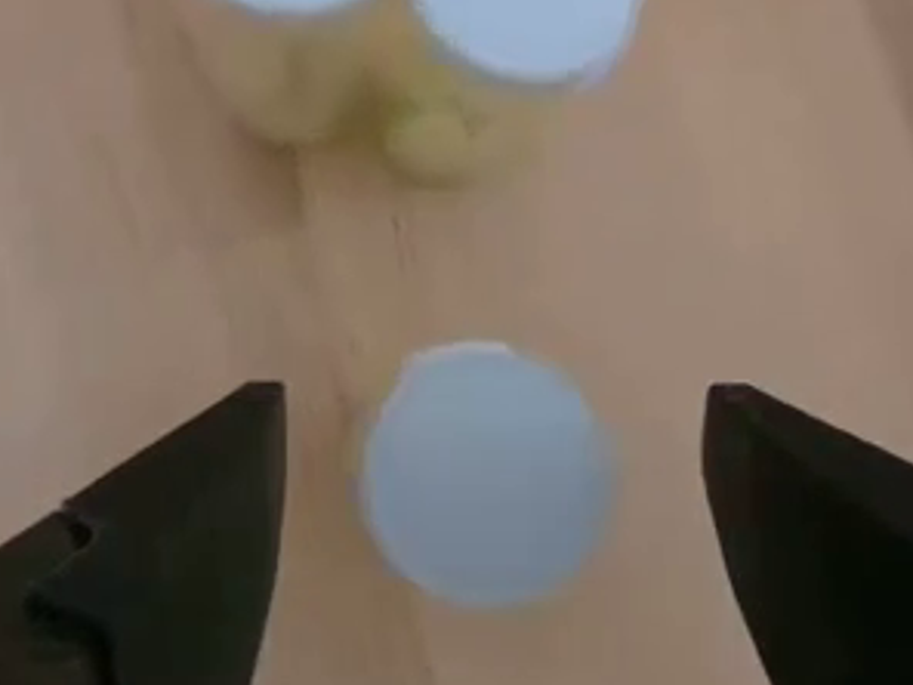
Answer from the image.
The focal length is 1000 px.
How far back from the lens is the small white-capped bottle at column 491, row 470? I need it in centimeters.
10.2 centimeters
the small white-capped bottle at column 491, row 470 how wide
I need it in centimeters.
2.6 centimeters
